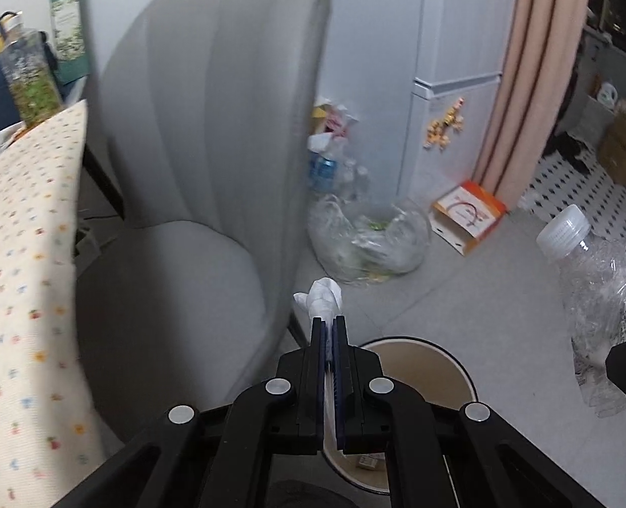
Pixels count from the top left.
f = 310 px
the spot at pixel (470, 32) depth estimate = 22.9 in
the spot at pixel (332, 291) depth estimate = 6.1 in
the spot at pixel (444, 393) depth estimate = 18.1 in
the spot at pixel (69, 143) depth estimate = 11.4 in
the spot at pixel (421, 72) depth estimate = 25.2 in
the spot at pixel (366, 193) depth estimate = 42.0 in
